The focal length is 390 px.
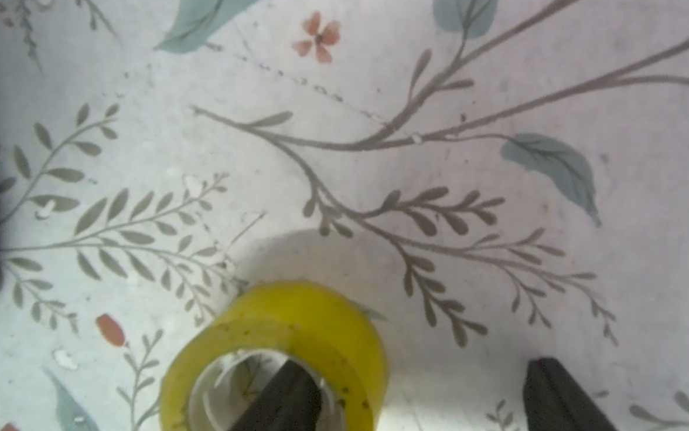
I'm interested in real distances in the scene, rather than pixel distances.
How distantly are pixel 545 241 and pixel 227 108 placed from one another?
0.083 metres

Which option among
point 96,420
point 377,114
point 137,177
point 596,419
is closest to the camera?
point 596,419

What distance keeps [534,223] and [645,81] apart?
0.039 meters

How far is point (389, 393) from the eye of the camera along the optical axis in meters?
0.109

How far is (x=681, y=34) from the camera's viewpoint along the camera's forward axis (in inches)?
2.73

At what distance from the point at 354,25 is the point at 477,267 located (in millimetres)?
62

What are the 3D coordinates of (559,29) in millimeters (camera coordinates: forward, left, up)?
(76, -48, 38)

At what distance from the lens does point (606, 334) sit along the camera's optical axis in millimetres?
90

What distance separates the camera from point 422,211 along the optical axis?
95 millimetres

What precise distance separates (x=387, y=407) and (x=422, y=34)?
89 mm

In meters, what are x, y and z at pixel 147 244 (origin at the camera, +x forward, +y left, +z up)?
(0.116, 0.050, -0.006)

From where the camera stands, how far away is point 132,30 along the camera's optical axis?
4.04 inches

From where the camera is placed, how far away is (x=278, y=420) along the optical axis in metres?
0.082

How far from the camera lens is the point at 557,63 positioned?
7.8 centimetres

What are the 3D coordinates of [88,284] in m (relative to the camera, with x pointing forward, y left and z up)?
(0.124, 0.067, -0.016)

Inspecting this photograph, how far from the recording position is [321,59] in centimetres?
9.2

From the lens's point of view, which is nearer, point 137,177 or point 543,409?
point 543,409

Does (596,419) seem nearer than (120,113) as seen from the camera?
Yes

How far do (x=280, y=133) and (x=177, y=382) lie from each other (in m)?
0.056

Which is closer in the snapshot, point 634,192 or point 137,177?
point 634,192

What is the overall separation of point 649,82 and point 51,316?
0.539 feet

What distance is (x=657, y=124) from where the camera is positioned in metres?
0.075

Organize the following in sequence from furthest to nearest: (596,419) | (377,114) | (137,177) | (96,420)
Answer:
1. (96,420)
2. (137,177)
3. (377,114)
4. (596,419)
